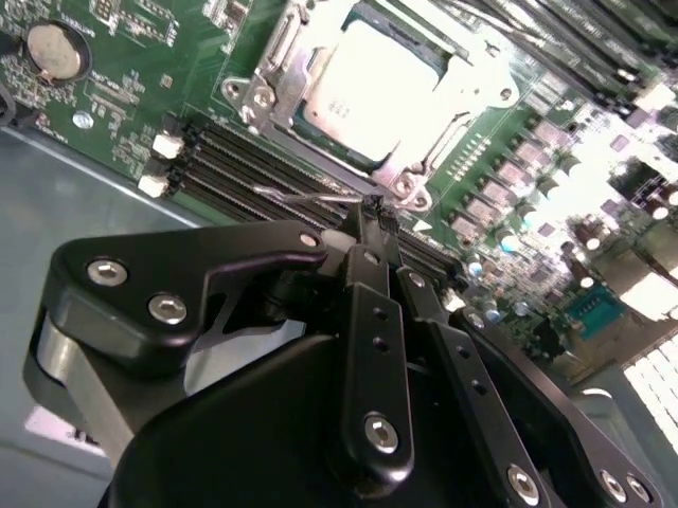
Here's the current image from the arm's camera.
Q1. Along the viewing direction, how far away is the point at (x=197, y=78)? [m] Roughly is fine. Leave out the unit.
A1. 0.17

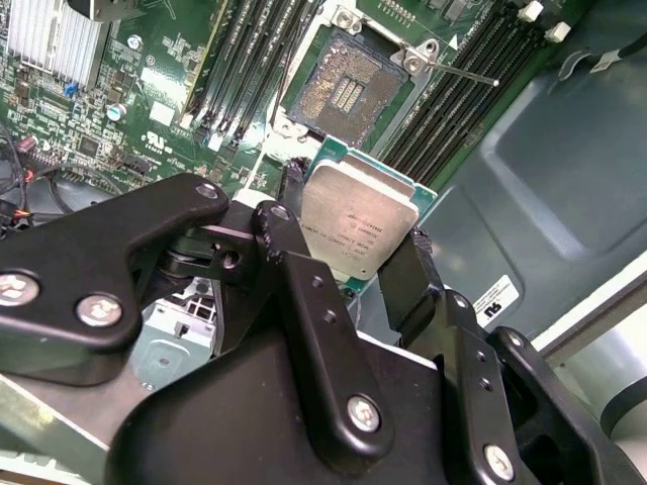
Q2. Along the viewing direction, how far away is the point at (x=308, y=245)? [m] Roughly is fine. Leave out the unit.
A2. 0.15

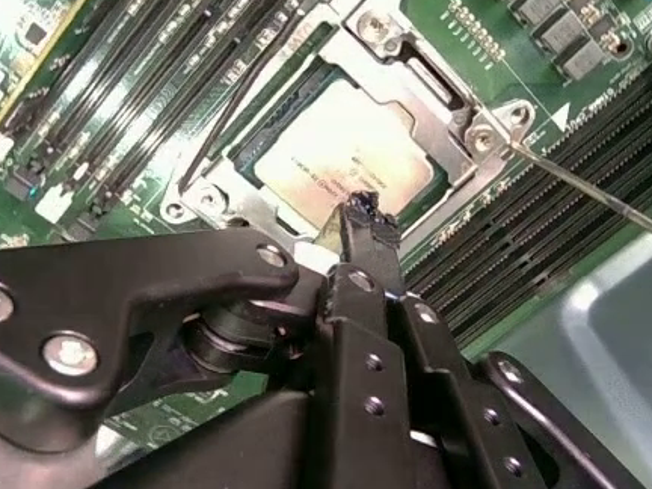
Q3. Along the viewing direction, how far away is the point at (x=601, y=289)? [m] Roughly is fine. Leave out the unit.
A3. 0.21

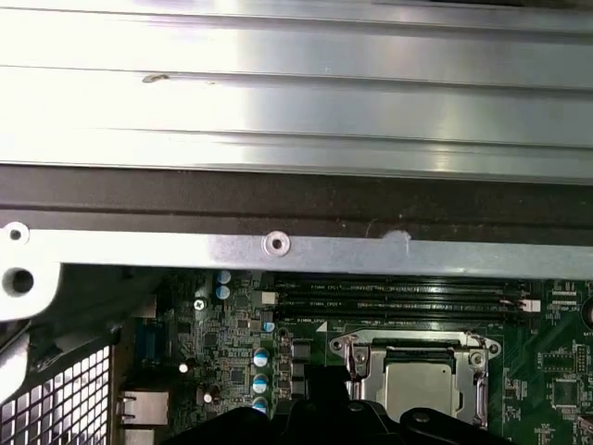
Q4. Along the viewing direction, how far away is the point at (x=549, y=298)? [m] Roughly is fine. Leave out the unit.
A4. 0.22

